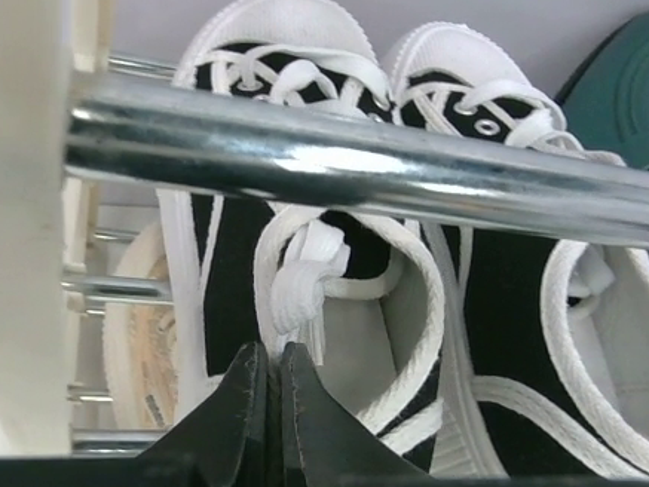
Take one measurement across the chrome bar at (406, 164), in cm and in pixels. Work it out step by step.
True size ~ 1.0 cm
Edges: (400, 216), (411, 129)
Apparent size = sqrt((411 - 400)**2 + (216 - 129)**2) = 88 px
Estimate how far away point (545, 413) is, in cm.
16.3
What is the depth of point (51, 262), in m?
0.073
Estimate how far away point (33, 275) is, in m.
0.075
